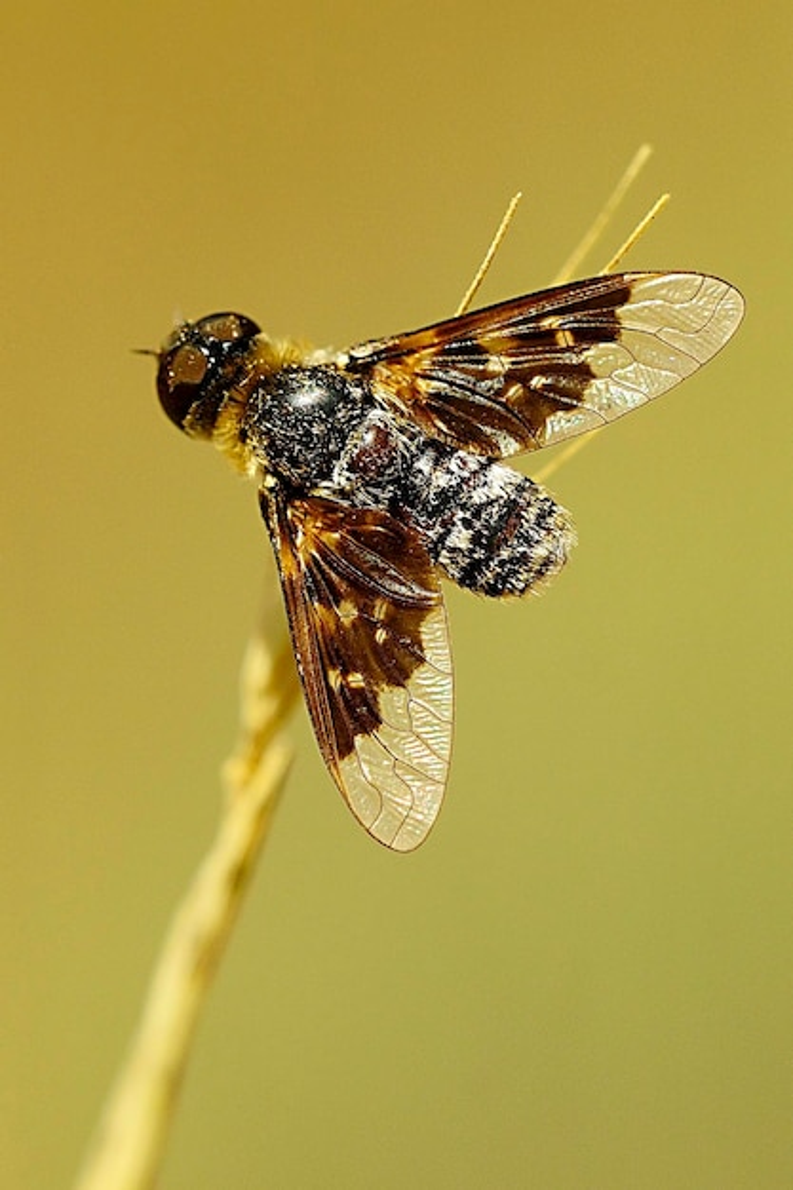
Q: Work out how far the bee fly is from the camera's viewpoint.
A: 2.0 in
